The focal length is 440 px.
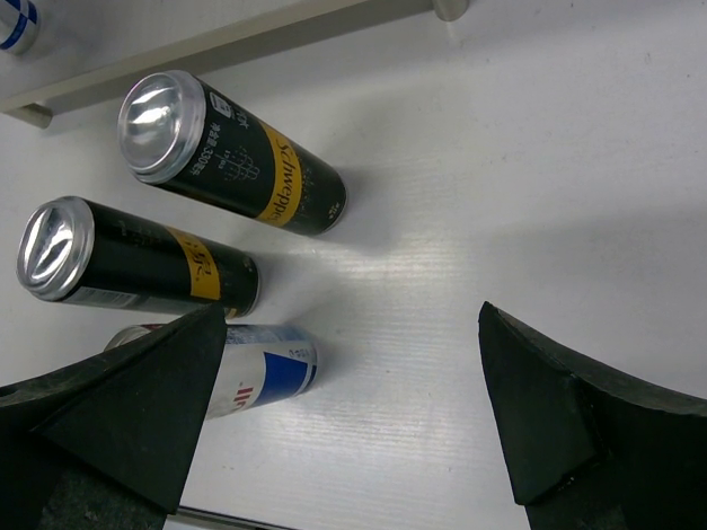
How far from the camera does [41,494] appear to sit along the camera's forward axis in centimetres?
7.0

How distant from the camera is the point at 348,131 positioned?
329 mm

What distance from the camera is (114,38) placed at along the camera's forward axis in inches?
14.09

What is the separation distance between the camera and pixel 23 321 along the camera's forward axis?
0.47 meters

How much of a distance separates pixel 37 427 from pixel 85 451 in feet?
0.04

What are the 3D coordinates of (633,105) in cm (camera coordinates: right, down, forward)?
(16.3, -9.3, 25.0)

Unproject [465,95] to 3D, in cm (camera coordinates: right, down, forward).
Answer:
(7.5, -11.4, 29.4)

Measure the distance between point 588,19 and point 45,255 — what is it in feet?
1.11

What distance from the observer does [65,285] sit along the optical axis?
0.22m

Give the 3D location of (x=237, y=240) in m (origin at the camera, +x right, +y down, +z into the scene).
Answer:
(-0.094, -0.020, 0.360)

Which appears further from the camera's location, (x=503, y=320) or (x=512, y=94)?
(x=512, y=94)

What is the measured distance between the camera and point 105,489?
0.277ft

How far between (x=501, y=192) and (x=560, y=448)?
215mm

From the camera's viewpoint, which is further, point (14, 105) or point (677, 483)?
point (14, 105)

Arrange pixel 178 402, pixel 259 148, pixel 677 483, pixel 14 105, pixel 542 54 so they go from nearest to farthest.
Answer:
pixel 677 483, pixel 178 402, pixel 259 148, pixel 542 54, pixel 14 105

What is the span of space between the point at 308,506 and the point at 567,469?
26.8cm

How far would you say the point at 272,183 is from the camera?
0.25m

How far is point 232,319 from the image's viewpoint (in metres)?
0.35

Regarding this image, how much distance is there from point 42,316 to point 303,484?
0.33 m

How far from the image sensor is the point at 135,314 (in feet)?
1.31

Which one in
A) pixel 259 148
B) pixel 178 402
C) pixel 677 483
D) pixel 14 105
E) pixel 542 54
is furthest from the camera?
pixel 14 105

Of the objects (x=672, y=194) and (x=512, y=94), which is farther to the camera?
(x=512, y=94)

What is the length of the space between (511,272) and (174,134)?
199 millimetres
